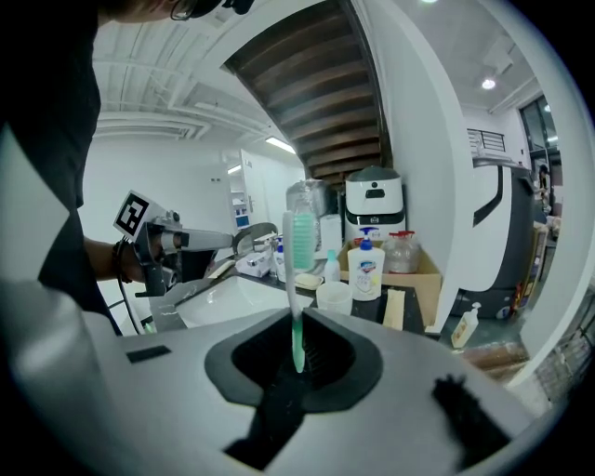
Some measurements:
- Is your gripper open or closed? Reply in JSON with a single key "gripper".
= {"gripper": "closed"}
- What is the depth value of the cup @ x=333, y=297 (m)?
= 0.29
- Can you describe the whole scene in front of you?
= You are facing a white sink in a bright, white-walled indoor space, with pump bottles, a white cup and a cardboard box beside it. A person in dark clothing stands on the left by a handheld device with a black-and-white square marker. A staircase rises overhead, and large black-and-white machines stand in the background.
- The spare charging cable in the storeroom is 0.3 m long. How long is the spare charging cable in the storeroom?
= The spare charging cable is 0.3 m long.
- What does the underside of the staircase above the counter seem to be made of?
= It seems to be made of dark brown wood.
